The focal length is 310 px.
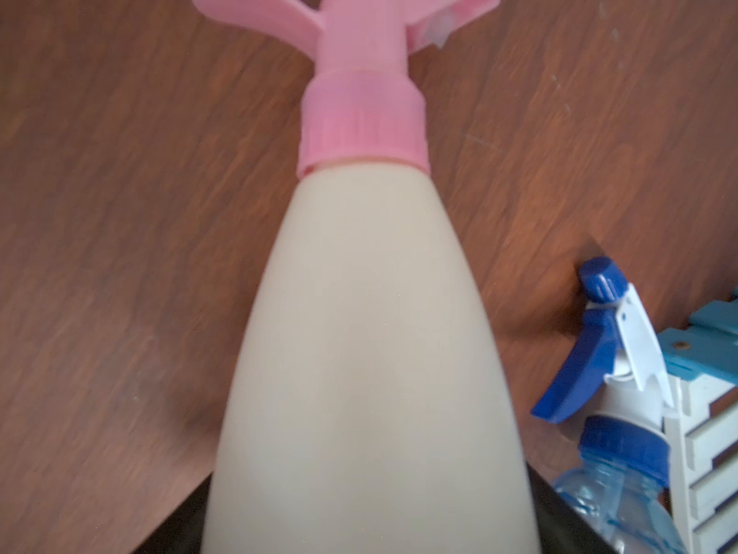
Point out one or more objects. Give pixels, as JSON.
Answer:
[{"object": "cream-white bottle", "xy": [370, 336]}]

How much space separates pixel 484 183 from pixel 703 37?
12.8 cm

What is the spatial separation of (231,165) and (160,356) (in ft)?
0.203

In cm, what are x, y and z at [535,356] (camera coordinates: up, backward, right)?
(-3.5, -14.2, 7.8)

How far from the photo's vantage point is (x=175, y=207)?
3.82 inches

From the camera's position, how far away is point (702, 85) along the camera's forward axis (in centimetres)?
14.5

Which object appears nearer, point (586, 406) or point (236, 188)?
point (236, 188)

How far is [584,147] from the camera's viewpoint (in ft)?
0.437

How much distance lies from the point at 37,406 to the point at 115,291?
1.57 inches

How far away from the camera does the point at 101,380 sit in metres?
0.098

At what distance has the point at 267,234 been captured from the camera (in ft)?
0.344

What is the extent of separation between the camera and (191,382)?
0.343ft

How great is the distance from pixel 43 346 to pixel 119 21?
89 mm

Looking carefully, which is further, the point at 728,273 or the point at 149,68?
the point at 728,273

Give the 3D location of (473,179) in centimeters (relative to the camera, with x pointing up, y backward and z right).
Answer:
(3.5, -12.2, 4.1)

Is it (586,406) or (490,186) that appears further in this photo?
(586,406)

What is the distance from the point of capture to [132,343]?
9.9cm

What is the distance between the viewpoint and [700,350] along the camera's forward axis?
0.140m
